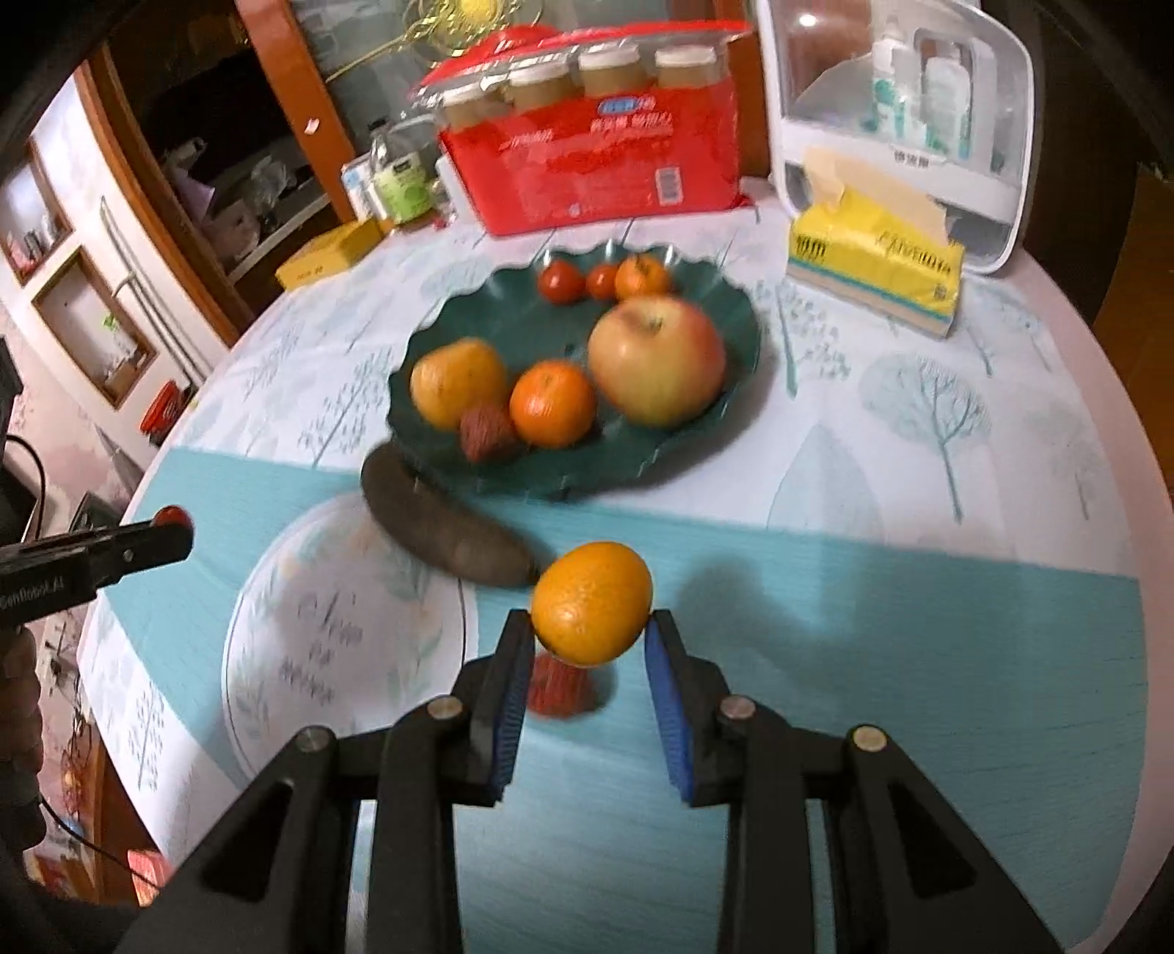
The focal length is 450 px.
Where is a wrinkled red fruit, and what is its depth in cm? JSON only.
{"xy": [486, 428], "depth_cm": 22.4}
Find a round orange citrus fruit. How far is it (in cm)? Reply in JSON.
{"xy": [552, 402], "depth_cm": 21.9}
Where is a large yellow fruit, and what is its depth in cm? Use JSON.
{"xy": [593, 601], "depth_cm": 10.9}
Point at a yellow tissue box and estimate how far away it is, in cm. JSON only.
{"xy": [344, 246], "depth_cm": 51.5}
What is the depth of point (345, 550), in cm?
24.5
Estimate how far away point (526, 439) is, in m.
0.236
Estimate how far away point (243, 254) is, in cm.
99.0
